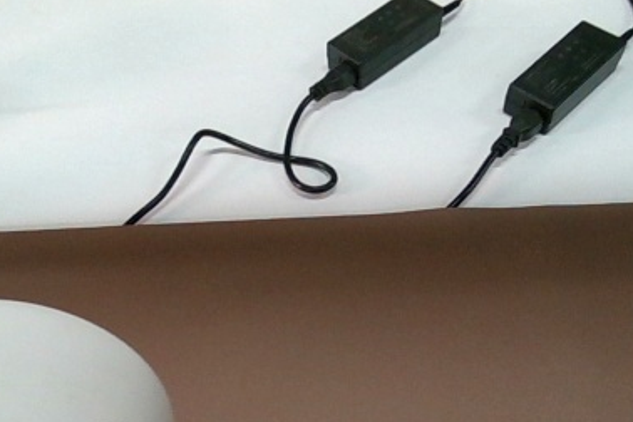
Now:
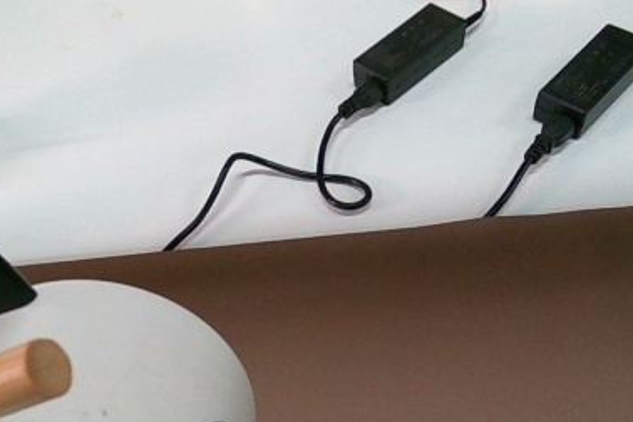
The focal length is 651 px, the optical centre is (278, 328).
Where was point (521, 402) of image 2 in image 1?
[470, 393]
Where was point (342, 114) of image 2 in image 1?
[313, 96]
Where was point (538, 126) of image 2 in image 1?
[507, 119]
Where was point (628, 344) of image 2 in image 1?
[579, 340]
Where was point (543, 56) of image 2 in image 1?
[518, 49]
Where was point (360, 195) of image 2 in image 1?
[326, 178]
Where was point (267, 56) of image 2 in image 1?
[242, 32]
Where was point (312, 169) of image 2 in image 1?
[279, 150]
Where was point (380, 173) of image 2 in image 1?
[347, 157]
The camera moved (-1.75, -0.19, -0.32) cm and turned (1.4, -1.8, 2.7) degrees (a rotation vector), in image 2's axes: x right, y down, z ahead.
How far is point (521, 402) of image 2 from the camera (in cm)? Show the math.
Match in image 1: (470, 393)
Lens distortion: small
Without the rotation = (470, 393) rotated by (-1.4, 1.8, -2.7) degrees = (496, 400)
Parallax in x = 496 − 521 = -25 px
Pixels from centre = 496 − 278 = 218 px
Depth = (focal length × move right − pixels from centre × move ahead) ÷ parallax = (651 × (-1.75) − 218 × (-0.32)) ÷ (-25) = (-1139.25 − (-69.76)) ÷ (-25) = -1069.49 ÷ (-25) = 42.8 cm
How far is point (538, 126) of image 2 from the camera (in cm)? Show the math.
Match in image 1: (507, 119)
Lens distortion: small
Without the rotation = (507, 119) rotated by (-1.4, 1.8, -2.7) degrees = (519, 123)
Parallax in x = 519 − 538 = -19 px
Pixels from centre = 519 − 278 = 241 px
Depth = (focal length × move right − pixels from centre × move ahead) ÷ parallax = (651 × (-1.75) − 241 × (-0.32)) ÷ (-19) = (-1139.25 − (-77.12)) ÷ (-19) = -1062.13 ÷ (-19) = 55.9 cm
